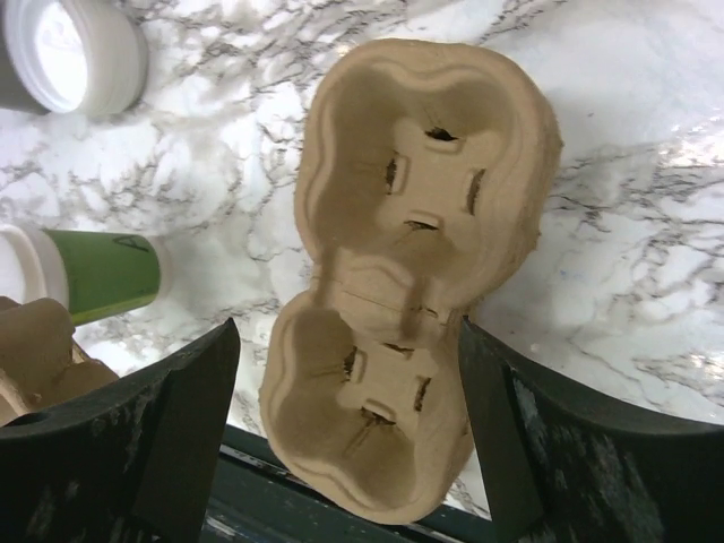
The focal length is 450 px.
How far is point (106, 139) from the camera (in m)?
0.427
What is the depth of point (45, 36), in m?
0.365
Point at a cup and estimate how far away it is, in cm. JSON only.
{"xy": [102, 274], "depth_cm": 33.9}
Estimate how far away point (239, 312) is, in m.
0.361
